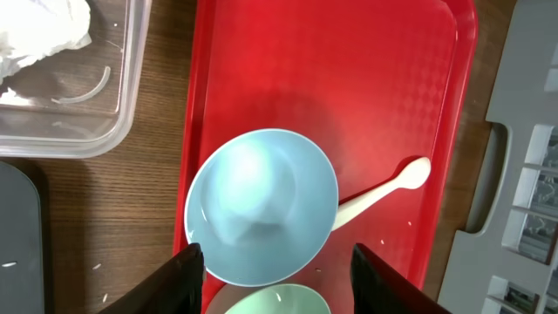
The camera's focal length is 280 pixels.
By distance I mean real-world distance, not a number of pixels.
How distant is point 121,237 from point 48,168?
2.7 in
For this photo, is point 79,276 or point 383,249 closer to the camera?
point 79,276
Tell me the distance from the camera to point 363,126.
11.3 in
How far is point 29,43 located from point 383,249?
14.0 in
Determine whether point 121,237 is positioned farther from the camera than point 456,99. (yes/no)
no
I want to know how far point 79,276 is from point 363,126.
10.8 in
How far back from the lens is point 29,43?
6.1 in
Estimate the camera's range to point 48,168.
7.4 in
